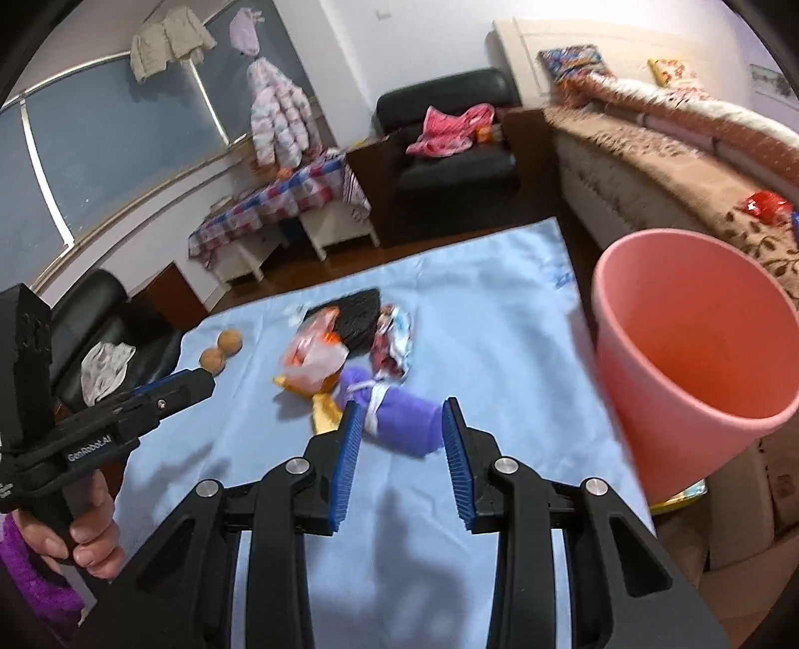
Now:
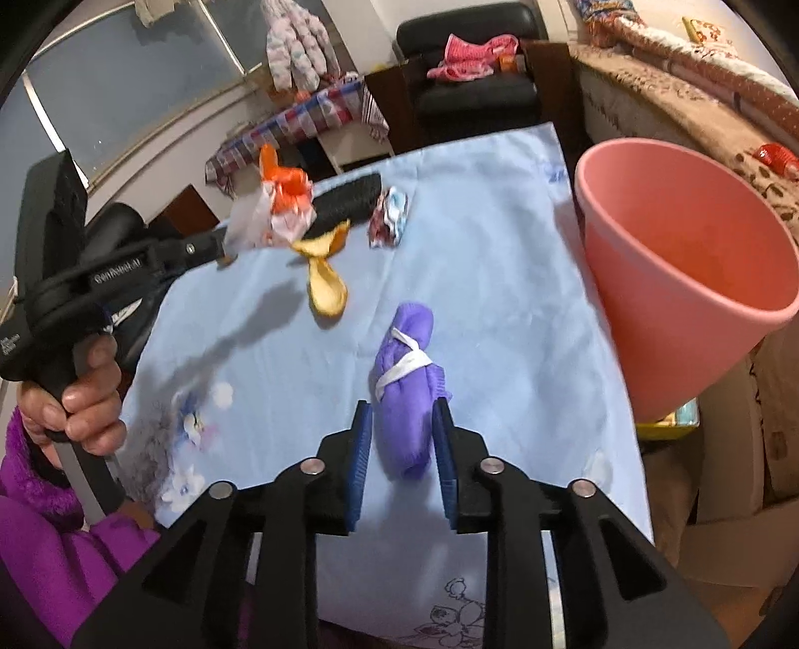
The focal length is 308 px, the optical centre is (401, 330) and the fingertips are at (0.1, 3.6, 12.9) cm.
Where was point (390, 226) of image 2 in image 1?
[398, 360]
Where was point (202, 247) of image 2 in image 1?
[174, 404]
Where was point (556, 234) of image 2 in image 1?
[575, 362]
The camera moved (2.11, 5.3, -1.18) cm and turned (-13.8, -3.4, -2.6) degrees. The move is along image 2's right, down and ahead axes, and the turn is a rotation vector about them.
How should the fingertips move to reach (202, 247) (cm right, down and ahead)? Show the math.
Match in image 1: (174, 404)
Lens distortion: too large to triangulate
Estimated depth ≈ 15.8 cm
Right of the camera ≈ -12.4 cm
Down from the camera ≈ -5.1 cm
From the fingertips = (right, down, depth) − fingertips = (-12.4, -5.1, 15.8) − (0.1, 3.6, 12.9) = (-12.5, -8.7, 2.9) cm
Would closing now pinch that exact spot? no
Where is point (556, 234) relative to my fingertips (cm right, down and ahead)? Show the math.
Match in image 1: (575, 362)
Lens distortion: too large to triangulate
Estimated depth ≈ 19.4 cm
Right of the camera ≈ 11.1 cm
Down from the camera ≈ -6.9 cm
From the fingertips = (right, down, depth) − fingertips = (11.1, -6.9, 19.4) − (0.1, 3.6, 12.9) = (11.0, -10.5, 6.5) cm
Would closing now pinch that exact spot? no
